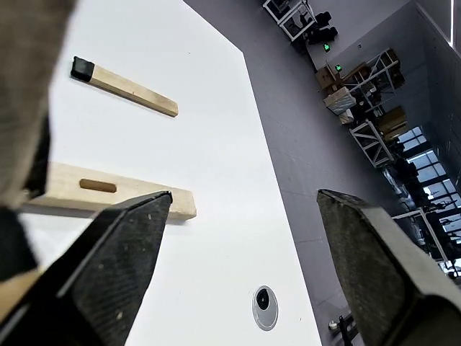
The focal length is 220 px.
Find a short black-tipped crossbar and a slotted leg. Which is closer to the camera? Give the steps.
Short black-tipped crossbar: at (123, 89), depth ~ 29.3 cm
Slotted leg: at (108, 189), depth ~ 21.6 cm
Comparison: 21.6 < 29.3
Answer: slotted leg
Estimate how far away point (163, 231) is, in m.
0.095
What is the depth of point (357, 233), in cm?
6.9
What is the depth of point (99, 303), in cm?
5.8
